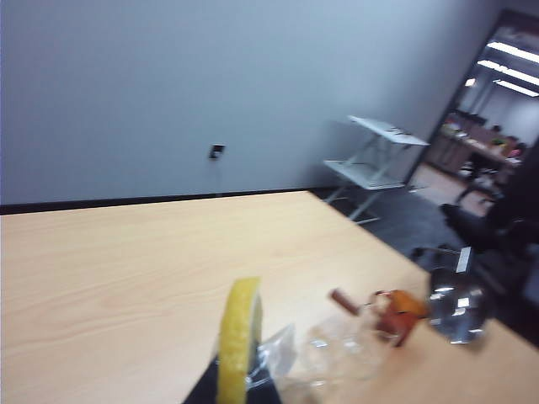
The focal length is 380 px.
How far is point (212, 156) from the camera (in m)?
2.256
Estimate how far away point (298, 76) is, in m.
2.390
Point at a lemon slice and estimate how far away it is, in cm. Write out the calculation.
Location: (237, 341)
Edges: (217, 338), (258, 342)
Size in the image = √((258 - 217)² + (342 - 338)²) = 41 px
Real size ≈ 1.0 cm
Depth = focal length · real size / size in the image = 380 · 1.0 / 41 = 9.3 cm
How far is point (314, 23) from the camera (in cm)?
224.5
